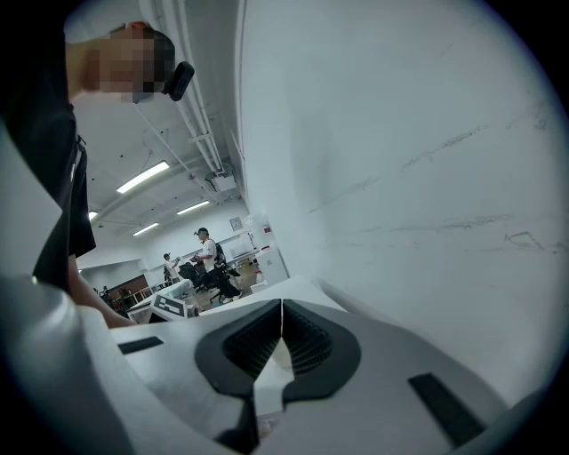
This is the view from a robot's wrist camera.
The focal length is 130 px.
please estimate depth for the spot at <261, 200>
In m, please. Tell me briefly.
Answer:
From where the picture was taken, the spot at <261, 200> is about 1.471 m away.
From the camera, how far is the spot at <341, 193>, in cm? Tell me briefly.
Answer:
The spot at <341, 193> has a depth from the camera of 32.5 cm.
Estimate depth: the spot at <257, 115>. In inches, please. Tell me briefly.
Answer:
Along the camera's viewing axis, the spot at <257, 115> is 25.1 in out.
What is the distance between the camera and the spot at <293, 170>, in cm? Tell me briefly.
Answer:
In this image, the depth of the spot at <293, 170> is roughly 52.4 cm.
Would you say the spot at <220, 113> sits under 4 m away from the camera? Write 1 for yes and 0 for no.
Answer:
1
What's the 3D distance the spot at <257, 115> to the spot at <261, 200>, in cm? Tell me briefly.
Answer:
The distance separating the spot at <257, 115> and the spot at <261, 200> is roughly 90.8 cm.
